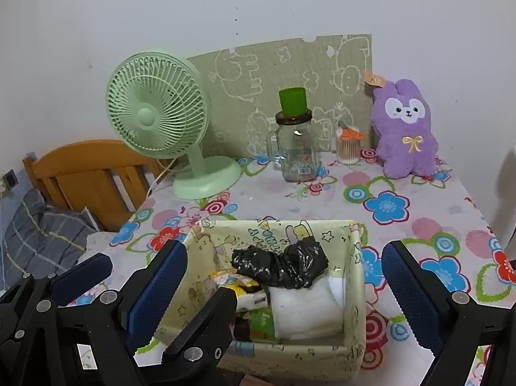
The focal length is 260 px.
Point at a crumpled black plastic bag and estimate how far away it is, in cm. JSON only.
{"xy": [282, 262], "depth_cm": 26.9}
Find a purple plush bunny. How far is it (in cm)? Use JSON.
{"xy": [405, 132], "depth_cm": 46.8}
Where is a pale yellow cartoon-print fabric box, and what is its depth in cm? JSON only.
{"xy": [307, 356], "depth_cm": 15.2}
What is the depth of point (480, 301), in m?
0.224
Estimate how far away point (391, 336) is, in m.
0.227
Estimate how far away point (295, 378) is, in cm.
19.9
